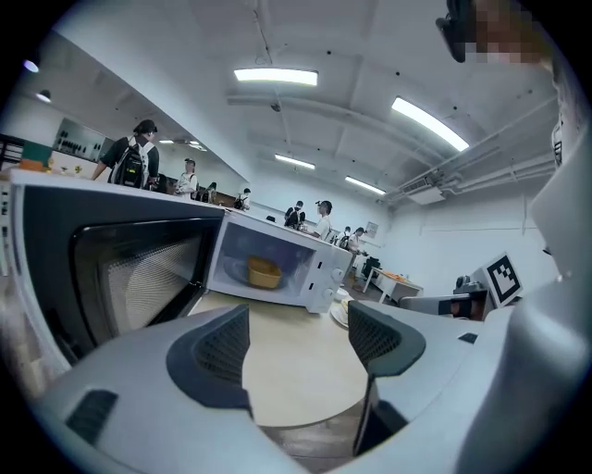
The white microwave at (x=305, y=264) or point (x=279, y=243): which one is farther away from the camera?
point (x=279, y=243)
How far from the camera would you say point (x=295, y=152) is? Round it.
~410 cm
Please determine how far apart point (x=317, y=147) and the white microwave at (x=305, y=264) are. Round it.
~405 cm
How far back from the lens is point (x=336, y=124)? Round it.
~247 cm
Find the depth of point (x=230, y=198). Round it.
~463 cm
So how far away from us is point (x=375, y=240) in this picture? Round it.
~466 cm
